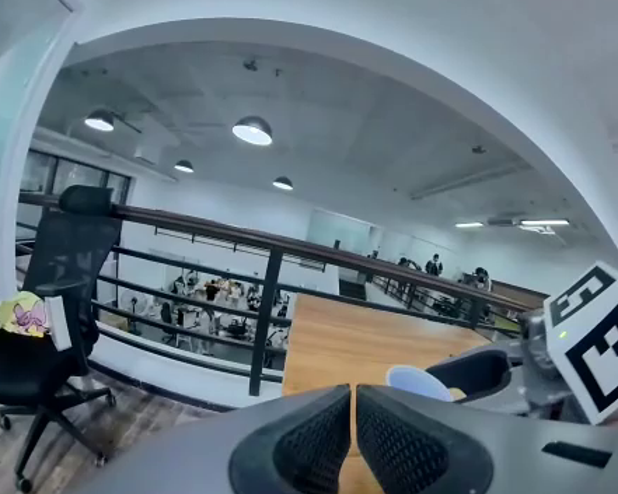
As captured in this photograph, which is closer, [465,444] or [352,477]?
[465,444]

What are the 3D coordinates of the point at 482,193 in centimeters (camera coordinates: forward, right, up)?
(416.7, 416.2, 150.2)

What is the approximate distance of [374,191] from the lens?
19.578 feet

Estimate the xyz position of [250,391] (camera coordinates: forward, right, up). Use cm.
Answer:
(106.2, -37.6, -82.0)

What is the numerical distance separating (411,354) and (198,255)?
20.883 feet

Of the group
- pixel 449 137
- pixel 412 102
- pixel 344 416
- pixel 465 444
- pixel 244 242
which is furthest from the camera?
pixel 449 137

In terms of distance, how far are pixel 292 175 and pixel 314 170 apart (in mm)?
625

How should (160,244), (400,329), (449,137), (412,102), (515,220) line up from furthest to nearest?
(160,244)
(515,220)
(449,137)
(412,102)
(400,329)

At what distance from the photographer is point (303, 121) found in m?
4.317

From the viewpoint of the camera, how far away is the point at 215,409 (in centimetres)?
93.3

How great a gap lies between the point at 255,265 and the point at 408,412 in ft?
20.366

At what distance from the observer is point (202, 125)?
4.620 meters

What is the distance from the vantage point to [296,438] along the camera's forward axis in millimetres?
56

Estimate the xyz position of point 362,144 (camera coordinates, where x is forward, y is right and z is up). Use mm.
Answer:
(4621, 1136, 2373)

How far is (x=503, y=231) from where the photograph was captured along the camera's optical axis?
4400mm

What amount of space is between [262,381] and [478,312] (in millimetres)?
1478

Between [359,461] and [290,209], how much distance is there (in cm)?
622.0

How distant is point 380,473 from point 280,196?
636.4 cm

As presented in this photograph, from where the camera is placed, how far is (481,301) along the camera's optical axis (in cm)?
104.0

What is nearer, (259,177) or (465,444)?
(465,444)

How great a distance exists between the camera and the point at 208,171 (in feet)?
19.293

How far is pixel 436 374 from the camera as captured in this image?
0.173m

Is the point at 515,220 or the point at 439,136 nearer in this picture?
the point at 439,136
